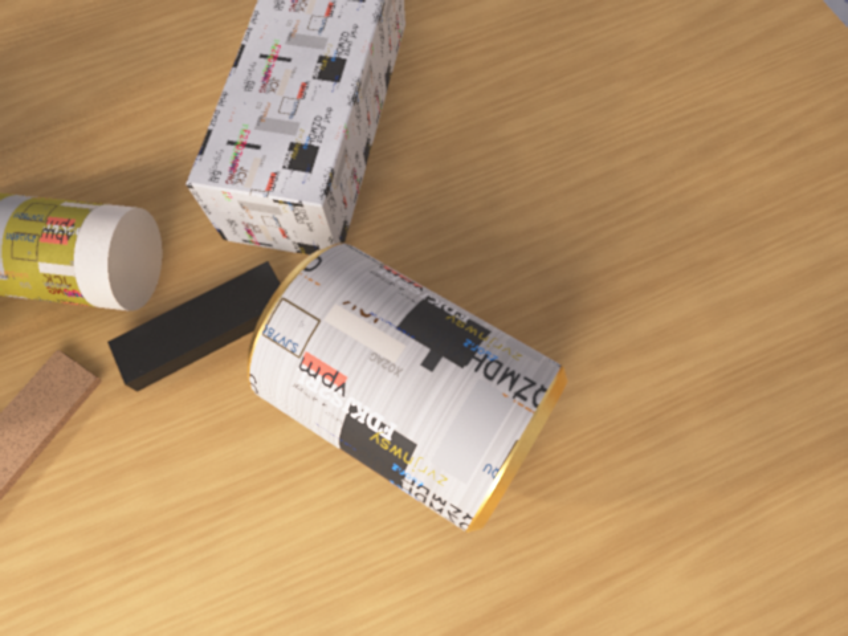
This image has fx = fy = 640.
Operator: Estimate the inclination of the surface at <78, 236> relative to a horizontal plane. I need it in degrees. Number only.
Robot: 6
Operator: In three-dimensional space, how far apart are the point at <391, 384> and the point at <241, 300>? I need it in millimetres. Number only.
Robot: 113
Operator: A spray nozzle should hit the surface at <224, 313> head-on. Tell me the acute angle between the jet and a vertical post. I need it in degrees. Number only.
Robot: 0
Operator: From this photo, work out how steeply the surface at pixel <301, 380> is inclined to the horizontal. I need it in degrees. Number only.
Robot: 45
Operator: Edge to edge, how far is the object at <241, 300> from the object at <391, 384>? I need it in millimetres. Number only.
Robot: 19
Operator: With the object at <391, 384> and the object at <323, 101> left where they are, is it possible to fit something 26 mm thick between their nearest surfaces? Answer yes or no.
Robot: no
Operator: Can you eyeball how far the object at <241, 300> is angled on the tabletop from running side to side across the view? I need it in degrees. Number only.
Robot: 30
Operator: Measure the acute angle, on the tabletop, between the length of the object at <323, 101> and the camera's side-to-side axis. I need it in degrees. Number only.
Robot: 78
